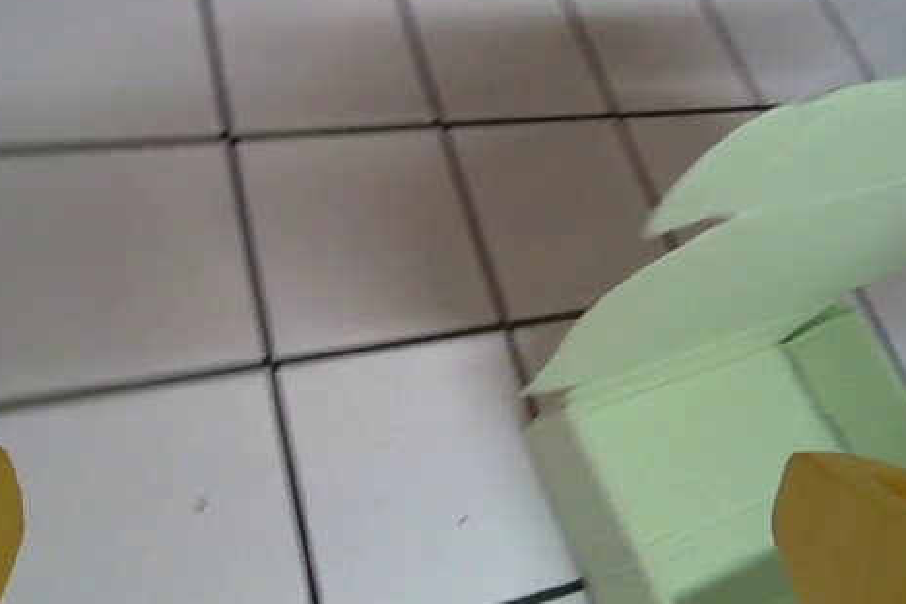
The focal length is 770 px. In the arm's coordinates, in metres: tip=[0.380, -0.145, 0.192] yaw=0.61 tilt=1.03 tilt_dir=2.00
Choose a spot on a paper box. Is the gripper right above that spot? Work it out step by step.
Paper box: at (724, 360)
Going straight down, the gripper lands at: (226, 597)
Gap right in the image ≈ 0.206 m
Gap up in the image ≈ 0.098 m
Image right, in the arm's axes = (cos(yaw), sin(yaw)) = (cos(0.61), sin(0.61)) = (0.820, 0.573)
Image up, in the arm's axes = (-sin(yaw), cos(yaw)) = (-0.573, 0.820)
Move = gap right × image right + gap up × image up = 0.206 × (0.820, 0.573) + 0.098 × (-0.573, 0.820) = (0.113, 0.198) m
Target = tip + move = (0.380, -0.145) + (0.113, 0.198) = (0.493, 0.053) m
Length of the move = √(0.113² + 0.198²) = 0.228 m
Lined up (within 0.02 m)? 0.228 ≥ 0.02, so no
